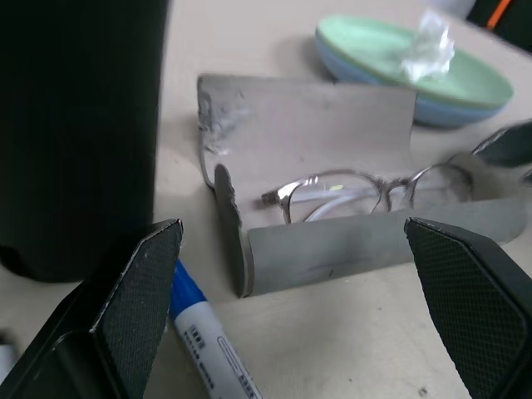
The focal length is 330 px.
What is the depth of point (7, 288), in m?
0.111
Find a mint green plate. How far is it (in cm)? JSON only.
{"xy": [371, 45], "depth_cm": 35.3}
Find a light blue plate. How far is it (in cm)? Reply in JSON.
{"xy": [344, 68], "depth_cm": 26.7}
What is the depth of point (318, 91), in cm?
18.9
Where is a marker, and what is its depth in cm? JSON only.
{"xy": [226, 377], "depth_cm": 9.8}
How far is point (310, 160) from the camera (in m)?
0.190
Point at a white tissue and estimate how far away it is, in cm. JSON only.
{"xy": [429, 54], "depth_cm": 28.3}
